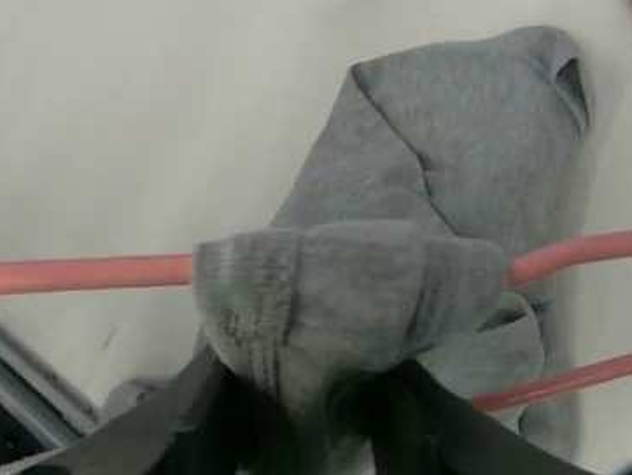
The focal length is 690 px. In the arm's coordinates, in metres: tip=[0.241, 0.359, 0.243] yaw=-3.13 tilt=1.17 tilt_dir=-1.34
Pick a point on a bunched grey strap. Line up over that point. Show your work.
Bunched grey strap: pixel (340, 297)
Going straight down, the gripper lands at: (303, 349)
Gap right in the image ≈ 0.023 m
Gap up in the image ≈ 0.005 m
Image right, in the arm's axes = (cos(yaw), sin(yaw)) = (cos(-3.13), sin(-3.13)) = (-1.000, -0.012)
Image up, in the arm's axes = (-sin(yaw), cos(yaw)) = (0.012, -1.000)
Move = gap right · image right + gap up · image up = 0.023 · (-1.000, -0.012) + 0.005 · (0.012, -1.000) = (-0.023, -0.005) m
New position = tip + move = (0.241, 0.359) + (-0.023, -0.005) = (0.218, 0.354) m
Length of the move = √((-0.023)² + (-0.005)²) = 0.024 m
Lined up before the move (within 0.02 m)? 0.024 ≥ 0.02, so no
